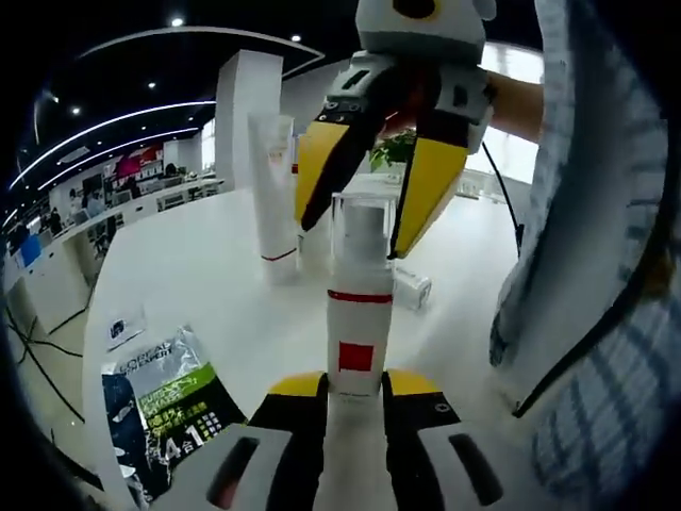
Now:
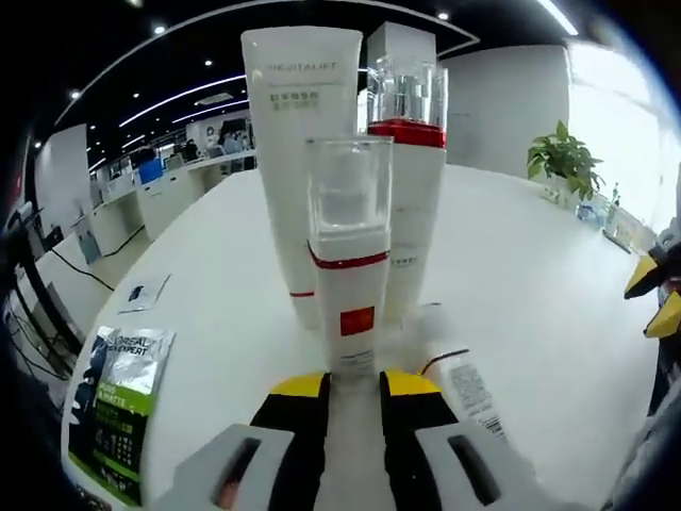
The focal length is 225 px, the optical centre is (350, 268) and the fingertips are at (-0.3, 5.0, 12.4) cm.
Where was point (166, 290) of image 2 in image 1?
[149, 312]
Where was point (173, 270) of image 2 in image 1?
[143, 300]
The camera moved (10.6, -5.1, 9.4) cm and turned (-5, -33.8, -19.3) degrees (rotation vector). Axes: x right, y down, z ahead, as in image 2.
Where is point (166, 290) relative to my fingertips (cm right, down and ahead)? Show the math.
Match in image 1: (149, 312)
Lens distortion: large, but it has little effect on this depth
Without the rotation = (149, 312) rotated by (5, 33.8, 19.3) degrees = (318, 251)
Disparity in x = 318 − 166 = 152 px
Pixels from centre = 318 − 350 = -32 px
Depth = (focal length × move right − pixels from centre × move ahead) / disparity = (225 × 10.6 − (-32) × 9.4) / 152 = (2385 − (-300.8)) / 152 = 2685.8 / 152 = 17.7 cm
Right of the camera ≈ -19.4 cm
Down from the camera ≈ 2.2 cm
From the fingertips = (right, down, depth) − fingertips = (-19.4, 2.2, 17.7) − (-0.3, 5.0, 12.4) = (-19.1, -2.8, 5.3) cm
Between the fingers? no
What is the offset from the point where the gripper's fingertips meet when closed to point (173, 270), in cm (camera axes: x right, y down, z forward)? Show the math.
Match in image 1: (143, 300)
Lens distortion: too large to triangulate
Estimated depth ≈ 21.0 cm
Right of the camera ≈ -21.4 cm
Down from the camera ≈ 0.3 cm
From the fingertips = (right, down, depth) − fingertips = (-21.4, 0.3, 21.0) − (-0.3, 5.0, 12.4) = (-21.1, -4.7, 8.6) cm
Between the fingers? no
